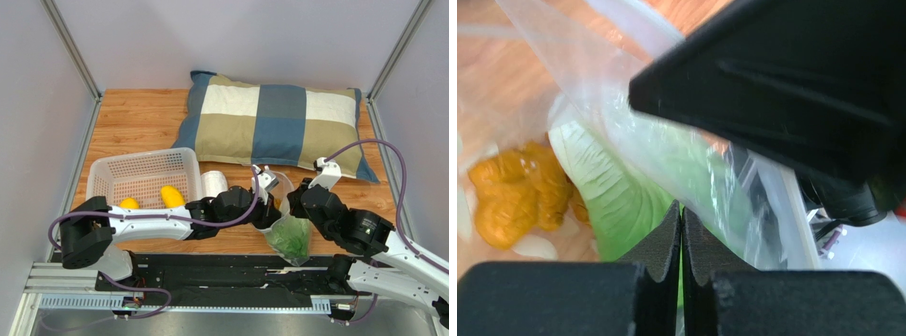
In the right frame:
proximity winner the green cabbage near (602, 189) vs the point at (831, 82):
the point at (831, 82)
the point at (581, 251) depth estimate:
27.4 centimeters
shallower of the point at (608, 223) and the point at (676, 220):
the point at (676, 220)
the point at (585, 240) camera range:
27.8 centimeters
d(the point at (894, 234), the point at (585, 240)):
46.0 centimeters
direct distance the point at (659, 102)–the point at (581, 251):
20.5 centimeters
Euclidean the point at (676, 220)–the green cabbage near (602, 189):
10.2 centimeters
